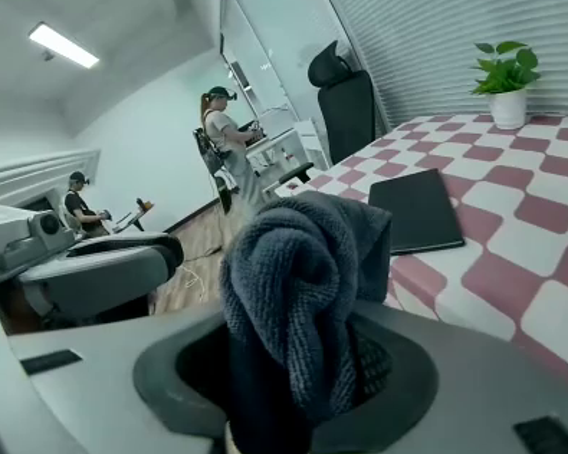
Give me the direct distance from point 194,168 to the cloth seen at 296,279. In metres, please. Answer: 3.9
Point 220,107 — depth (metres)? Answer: 1.7
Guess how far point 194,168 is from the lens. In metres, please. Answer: 3.5
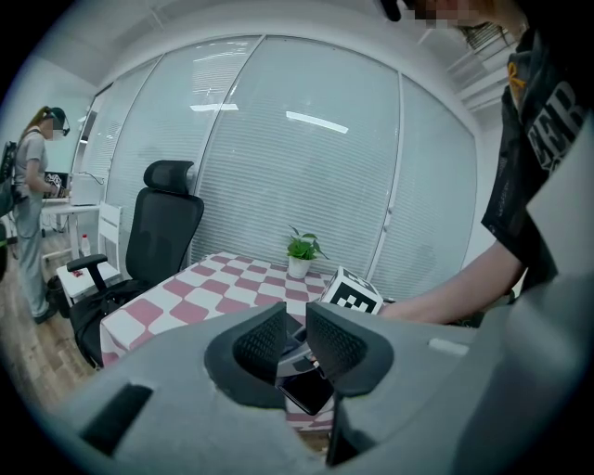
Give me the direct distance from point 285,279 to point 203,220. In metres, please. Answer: 0.6
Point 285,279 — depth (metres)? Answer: 0.6
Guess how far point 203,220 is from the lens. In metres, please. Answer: 0.7
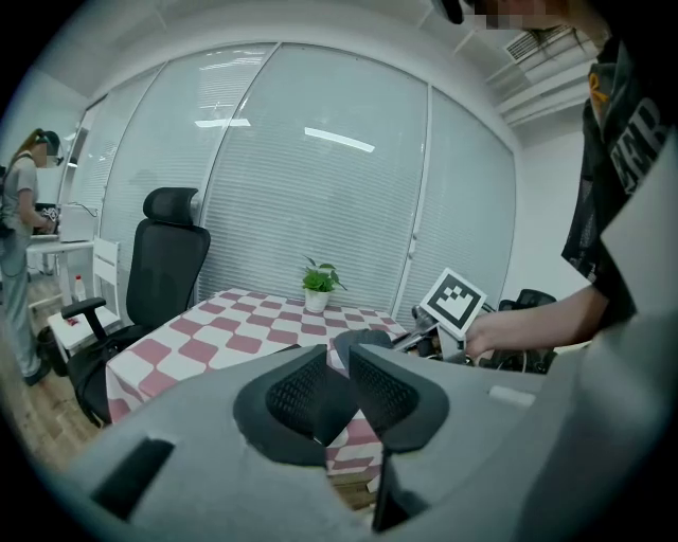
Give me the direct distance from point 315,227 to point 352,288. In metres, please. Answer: 0.4
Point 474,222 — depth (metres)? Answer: 0.9
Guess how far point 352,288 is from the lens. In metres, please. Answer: 0.8
